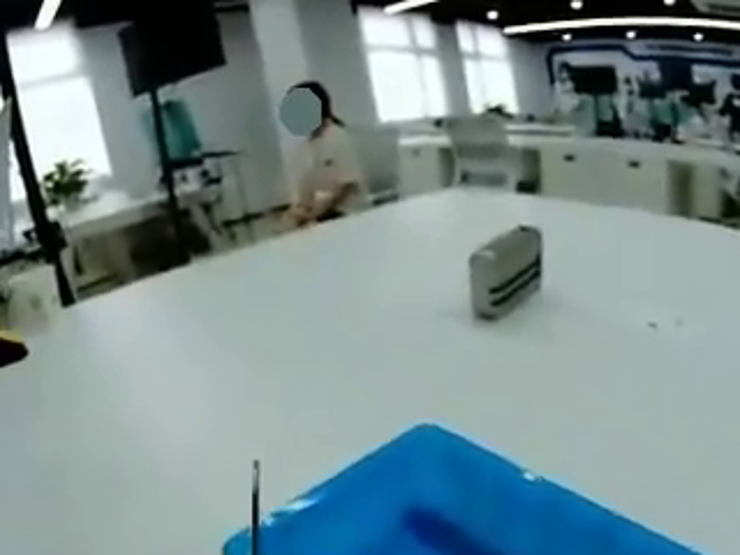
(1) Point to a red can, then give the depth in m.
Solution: The camera can't see the red can from here.
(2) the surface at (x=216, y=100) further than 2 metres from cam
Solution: Yes.
